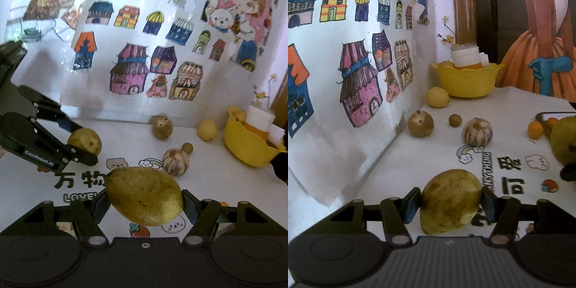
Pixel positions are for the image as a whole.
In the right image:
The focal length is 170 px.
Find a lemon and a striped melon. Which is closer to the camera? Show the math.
Lemon: pixel (437, 97), depth ≈ 41.1 cm
Striped melon: pixel (477, 130), depth ≈ 26.9 cm
Comparison: 26.9 < 41.1
Closer: striped melon
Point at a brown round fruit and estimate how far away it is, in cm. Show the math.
Location: (420, 123)
Edge pixels: (420, 110), (420, 137)
Span in the image = 137 − 110 = 27 px
Actual span ≈ 5.0 cm
Distance from the camera = focal length × actual span ÷ span in the image = 170 × 5.0 ÷ 27 = 31.5 cm
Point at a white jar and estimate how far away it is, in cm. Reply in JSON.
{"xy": [465, 54], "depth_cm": 41.4}
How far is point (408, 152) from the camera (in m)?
0.278
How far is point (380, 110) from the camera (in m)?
0.238
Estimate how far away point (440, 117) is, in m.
0.386
